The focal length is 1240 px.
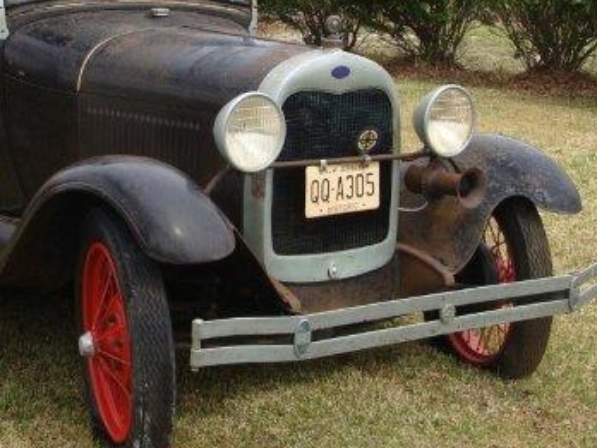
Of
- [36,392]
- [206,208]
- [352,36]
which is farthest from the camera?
[352,36]

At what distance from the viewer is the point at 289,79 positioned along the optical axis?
384 cm

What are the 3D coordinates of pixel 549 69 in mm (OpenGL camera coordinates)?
(2556, 1579, -12750)

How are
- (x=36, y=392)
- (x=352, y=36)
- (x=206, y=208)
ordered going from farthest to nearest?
(x=352, y=36) → (x=36, y=392) → (x=206, y=208)

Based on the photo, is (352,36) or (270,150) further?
(352,36)

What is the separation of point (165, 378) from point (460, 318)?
0.95 m

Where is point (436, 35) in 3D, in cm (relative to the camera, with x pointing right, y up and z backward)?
(151, 208, -1365)

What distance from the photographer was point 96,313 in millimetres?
3994

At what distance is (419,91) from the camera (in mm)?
12348

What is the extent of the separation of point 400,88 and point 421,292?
26.7 ft

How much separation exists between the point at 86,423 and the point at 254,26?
74.1 inches

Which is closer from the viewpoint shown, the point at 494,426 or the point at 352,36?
the point at 494,426

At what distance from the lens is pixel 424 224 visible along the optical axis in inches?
175

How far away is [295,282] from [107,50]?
1079mm

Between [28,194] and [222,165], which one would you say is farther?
[28,194]

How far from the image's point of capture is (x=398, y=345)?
4929mm

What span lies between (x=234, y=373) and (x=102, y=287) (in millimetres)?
753

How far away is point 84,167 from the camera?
3838 millimetres

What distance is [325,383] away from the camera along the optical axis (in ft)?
14.6

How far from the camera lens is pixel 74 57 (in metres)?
4.36

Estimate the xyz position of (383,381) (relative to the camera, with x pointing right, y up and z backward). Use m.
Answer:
(0.30, -0.56, -4.50)

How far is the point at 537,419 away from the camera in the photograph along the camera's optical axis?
4230mm

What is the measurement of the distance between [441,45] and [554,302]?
32.5 ft
